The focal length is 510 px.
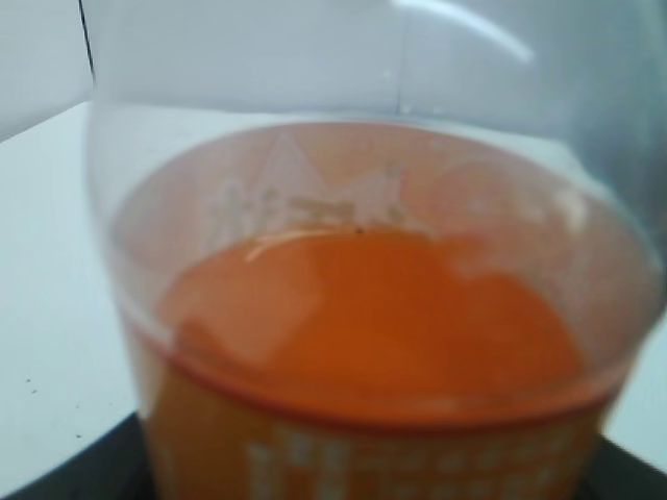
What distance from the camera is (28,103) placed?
1.828 ft

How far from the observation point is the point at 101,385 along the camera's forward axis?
0.237 metres

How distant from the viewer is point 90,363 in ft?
0.816

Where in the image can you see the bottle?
[365, 314]

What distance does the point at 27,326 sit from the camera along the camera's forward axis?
0.269 metres

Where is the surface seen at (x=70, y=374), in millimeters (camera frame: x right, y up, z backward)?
(-123, -66, -241)

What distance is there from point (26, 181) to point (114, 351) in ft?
0.772

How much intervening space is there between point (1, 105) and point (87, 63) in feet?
0.390

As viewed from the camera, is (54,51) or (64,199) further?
(54,51)

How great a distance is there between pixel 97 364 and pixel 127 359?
14mm

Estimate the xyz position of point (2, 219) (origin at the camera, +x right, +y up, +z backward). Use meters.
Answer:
(-0.231, 0.010, -0.362)

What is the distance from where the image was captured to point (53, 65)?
0.577m

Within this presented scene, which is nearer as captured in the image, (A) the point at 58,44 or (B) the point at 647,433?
(B) the point at 647,433

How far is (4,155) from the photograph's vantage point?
18.02 inches

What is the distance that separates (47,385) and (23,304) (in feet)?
0.230

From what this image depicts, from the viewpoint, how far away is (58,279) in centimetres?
30.5

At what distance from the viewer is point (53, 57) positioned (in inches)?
22.66
